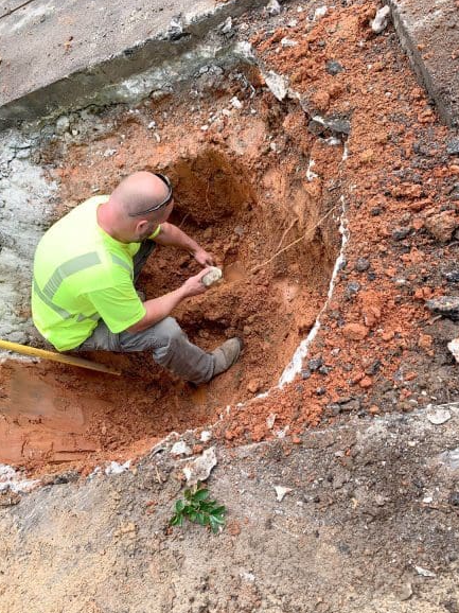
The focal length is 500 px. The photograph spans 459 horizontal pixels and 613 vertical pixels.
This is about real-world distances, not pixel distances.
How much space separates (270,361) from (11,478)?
1671mm

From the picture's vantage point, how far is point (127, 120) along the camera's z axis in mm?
3658

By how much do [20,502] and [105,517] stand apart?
0.58 m

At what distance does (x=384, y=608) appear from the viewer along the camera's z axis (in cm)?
183

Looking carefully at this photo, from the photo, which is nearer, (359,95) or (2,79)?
(359,95)

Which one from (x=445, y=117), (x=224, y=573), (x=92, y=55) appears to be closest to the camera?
(x=224, y=573)

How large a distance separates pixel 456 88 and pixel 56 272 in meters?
2.28

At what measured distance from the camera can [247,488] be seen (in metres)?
2.16

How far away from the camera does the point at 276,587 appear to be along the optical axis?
1.95 meters

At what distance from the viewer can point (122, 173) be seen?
3629 mm

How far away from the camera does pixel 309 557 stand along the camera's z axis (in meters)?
1.97

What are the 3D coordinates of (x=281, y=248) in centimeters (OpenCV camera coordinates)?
(34, -38, 329)

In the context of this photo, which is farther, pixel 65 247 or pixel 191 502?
pixel 65 247

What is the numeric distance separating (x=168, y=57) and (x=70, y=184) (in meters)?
1.14

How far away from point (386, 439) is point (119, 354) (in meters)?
2.40

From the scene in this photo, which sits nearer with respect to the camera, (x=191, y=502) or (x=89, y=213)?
(x=191, y=502)

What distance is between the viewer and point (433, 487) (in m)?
1.94

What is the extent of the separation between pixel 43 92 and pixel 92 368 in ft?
6.59

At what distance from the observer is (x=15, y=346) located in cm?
353

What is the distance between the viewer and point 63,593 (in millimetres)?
2194

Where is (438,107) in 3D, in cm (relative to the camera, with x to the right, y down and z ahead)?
(105, -100, 255)

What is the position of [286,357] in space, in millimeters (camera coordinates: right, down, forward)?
(339, 304, 2981)

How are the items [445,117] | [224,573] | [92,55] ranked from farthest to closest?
[92,55] > [445,117] > [224,573]
